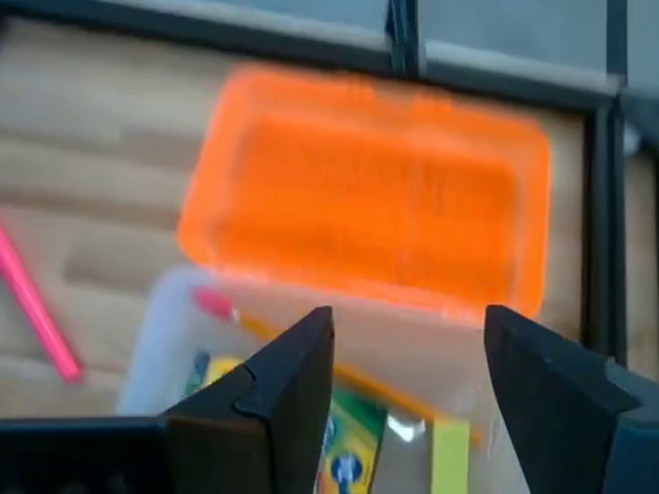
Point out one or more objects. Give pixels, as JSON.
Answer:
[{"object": "thin pencil", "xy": [376, 390]}]

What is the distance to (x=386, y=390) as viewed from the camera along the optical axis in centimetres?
27.4

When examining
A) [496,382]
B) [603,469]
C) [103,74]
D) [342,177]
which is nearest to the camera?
[603,469]

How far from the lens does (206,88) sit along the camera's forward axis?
34.1 centimetres

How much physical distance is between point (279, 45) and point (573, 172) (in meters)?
0.239

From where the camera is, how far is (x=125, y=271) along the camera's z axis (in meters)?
0.300

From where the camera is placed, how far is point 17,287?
0.290 metres

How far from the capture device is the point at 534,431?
0.077 m

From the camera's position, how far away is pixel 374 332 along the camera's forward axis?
28.5cm

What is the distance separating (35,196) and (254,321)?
0.171 m

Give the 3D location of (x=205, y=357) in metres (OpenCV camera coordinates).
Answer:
(-0.075, 0.068, 0.281)

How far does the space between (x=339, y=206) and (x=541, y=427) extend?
24.2 cm

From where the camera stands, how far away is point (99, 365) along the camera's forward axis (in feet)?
0.926

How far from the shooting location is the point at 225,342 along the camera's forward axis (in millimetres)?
284

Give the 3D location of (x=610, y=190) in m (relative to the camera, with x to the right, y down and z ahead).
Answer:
(0.206, -0.042, 0.307)

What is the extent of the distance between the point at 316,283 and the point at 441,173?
0.390 ft

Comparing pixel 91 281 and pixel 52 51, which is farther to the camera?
pixel 52 51

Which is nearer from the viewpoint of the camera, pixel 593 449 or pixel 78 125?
pixel 593 449
